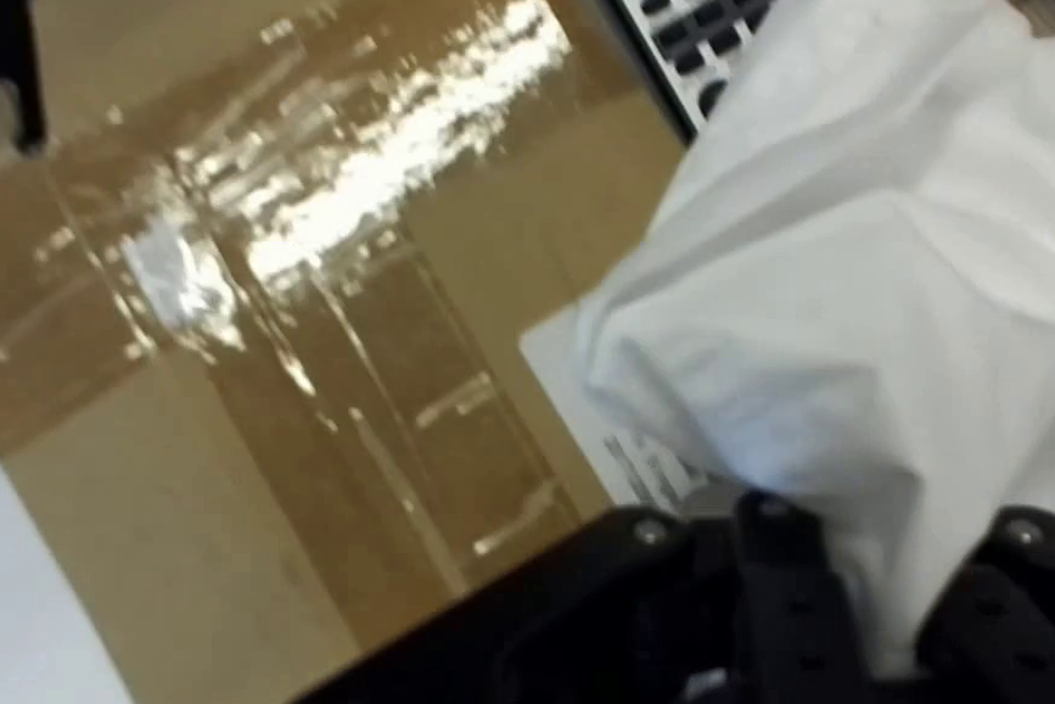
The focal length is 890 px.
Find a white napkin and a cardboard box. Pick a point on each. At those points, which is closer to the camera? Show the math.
White napkin: pixel (982, 217), depth ~ 13.0 cm
Cardboard box: pixel (225, 296), depth ~ 18.5 cm
Depths: 13.0 < 18.5
Closer to the camera: white napkin
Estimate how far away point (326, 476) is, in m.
0.18
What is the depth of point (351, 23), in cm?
19.4
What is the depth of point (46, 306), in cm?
18.3
